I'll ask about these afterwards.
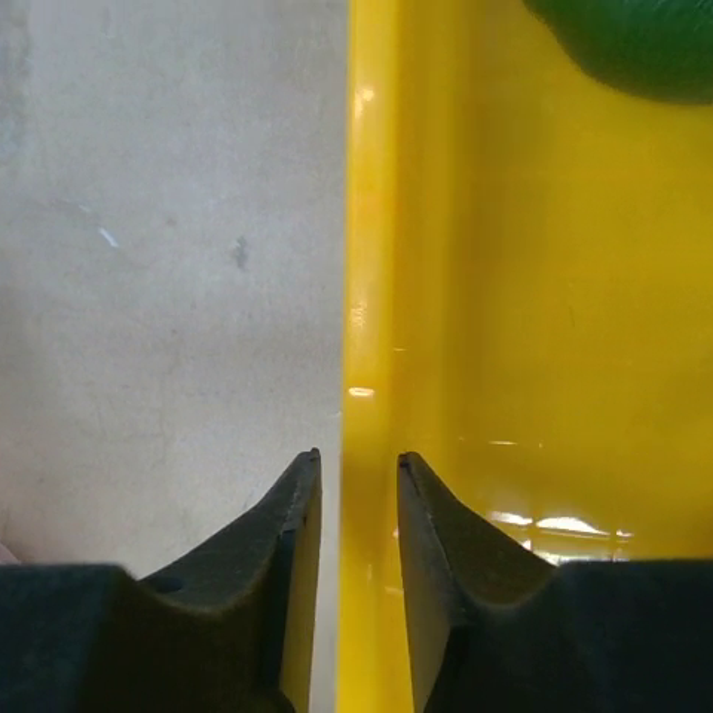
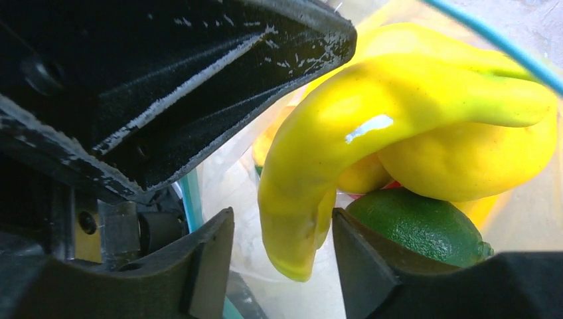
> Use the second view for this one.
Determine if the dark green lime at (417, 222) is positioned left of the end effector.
no
